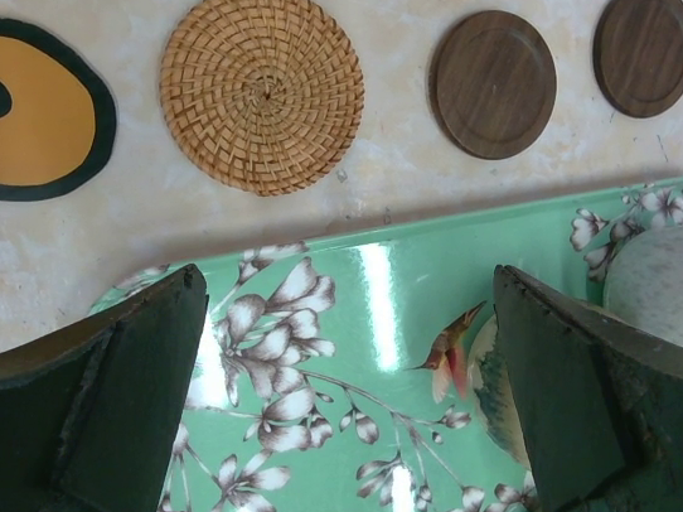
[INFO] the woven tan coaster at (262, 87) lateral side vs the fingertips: Left.
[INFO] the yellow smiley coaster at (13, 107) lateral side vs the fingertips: Left.
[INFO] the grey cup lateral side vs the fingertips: Right.
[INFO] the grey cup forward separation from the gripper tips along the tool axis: 76 mm.
